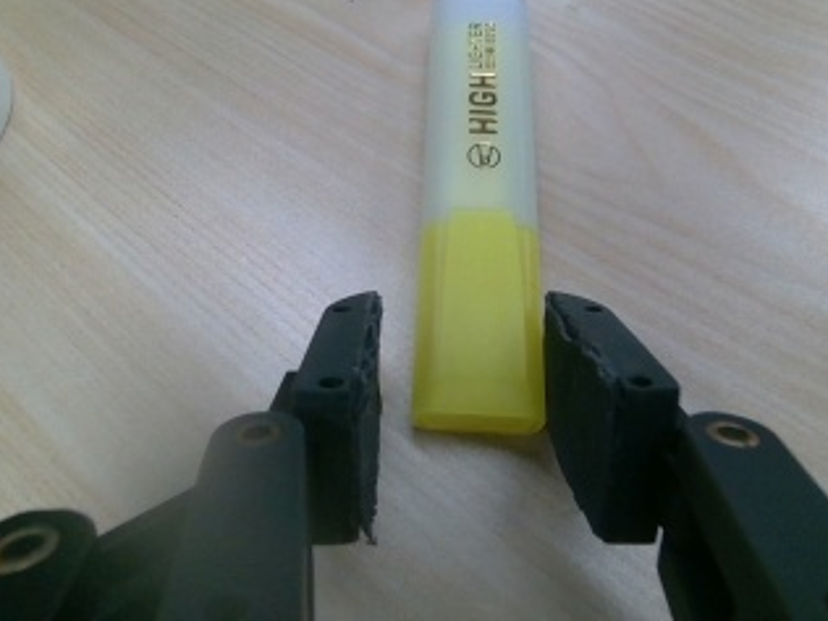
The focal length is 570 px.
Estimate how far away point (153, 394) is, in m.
0.11
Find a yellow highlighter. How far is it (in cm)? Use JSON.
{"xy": [483, 213], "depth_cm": 12.2}
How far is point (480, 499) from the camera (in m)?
0.10
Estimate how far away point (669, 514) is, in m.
0.07
